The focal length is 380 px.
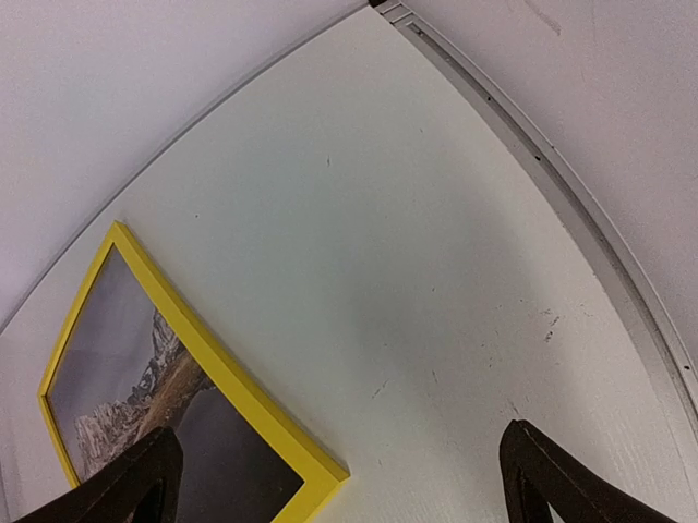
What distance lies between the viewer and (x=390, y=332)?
0.268 m

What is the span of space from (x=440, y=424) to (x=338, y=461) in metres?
0.082

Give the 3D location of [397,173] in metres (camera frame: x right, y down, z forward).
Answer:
(0.047, -0.074, 0.304)

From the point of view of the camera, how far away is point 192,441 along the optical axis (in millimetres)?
307

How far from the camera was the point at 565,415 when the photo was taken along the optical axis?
0.200 meters

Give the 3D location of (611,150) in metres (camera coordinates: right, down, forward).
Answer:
(0.186, -0.077, 0.205)

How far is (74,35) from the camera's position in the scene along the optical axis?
30.9 cm

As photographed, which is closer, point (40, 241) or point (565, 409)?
point (565, 409)

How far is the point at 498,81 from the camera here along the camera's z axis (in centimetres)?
28.5

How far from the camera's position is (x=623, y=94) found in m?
0.175

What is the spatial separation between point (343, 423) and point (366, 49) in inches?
14.53

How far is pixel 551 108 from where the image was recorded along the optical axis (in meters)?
0.244

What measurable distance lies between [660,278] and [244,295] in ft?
1.102

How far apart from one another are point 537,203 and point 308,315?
0.651 ft

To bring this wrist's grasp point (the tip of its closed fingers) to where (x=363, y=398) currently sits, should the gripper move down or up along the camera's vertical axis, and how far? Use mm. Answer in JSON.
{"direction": "down", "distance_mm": 47}

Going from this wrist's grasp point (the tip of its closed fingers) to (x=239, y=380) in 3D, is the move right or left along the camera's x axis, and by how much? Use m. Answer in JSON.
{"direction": "left", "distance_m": 0.086}

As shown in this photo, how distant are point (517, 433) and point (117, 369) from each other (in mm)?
440

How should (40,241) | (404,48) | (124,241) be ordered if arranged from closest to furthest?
(404,48) < (124,241) < (40,241)

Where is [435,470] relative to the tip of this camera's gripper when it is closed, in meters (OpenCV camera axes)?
(0.065, 0.090, 0.131)

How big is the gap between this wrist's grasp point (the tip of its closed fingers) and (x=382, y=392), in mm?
172

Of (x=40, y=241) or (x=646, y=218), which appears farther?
(x=40, y=241)

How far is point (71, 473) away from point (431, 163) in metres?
0.590

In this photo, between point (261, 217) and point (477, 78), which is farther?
point (261, 217)

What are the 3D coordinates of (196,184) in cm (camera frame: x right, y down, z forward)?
(-17.0, -9.1, 41.4)

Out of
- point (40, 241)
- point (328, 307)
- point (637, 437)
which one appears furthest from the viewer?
point (40, 241)

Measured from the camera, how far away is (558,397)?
205 millimetres

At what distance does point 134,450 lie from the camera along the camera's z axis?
76 millimetres
